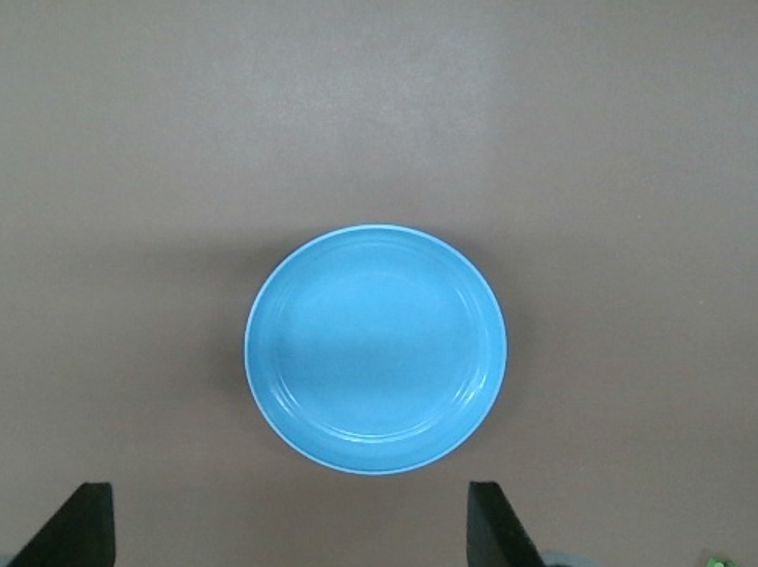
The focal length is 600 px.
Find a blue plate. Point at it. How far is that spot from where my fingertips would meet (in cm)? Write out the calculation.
Where the fingertips would meet: pixel (292, 495), depth ≈ 16.4 cm
Blue plate: pixel (375, 347), depth ≈ 47.3 cm
Ahead = object depth - fingertip depth = 47.3 - 16.4 = 30.9 cm
Right of the fingertips ≈ 4.6 cm
Down from the fingertips ≈ 0.0 cm
Total distance = sqrt(ahead^2 + right^2 + down^2) = sqrt(30.9^2 + 4.6^2 + 0.0^2) = 31.2 cm
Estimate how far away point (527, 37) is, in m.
0.437
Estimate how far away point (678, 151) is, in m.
0.450
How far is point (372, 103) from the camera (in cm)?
44.6
